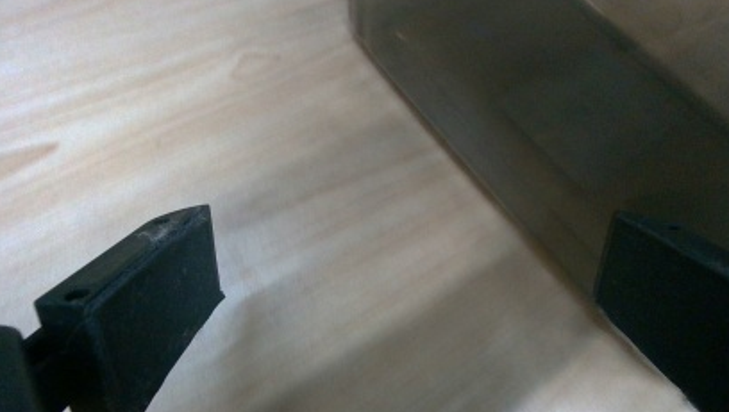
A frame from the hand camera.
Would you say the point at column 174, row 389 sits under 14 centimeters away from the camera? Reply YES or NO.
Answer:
YES.
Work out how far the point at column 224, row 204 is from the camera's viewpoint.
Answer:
Approximately 13 centimeters.
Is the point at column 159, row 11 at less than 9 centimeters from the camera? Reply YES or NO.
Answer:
NO.
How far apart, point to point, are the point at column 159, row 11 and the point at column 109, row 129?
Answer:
Approximately 6 centimeters.
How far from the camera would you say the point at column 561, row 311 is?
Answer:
Approximately 13 centimeters.
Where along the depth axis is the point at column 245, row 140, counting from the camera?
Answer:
Approximately 14 centimeters.
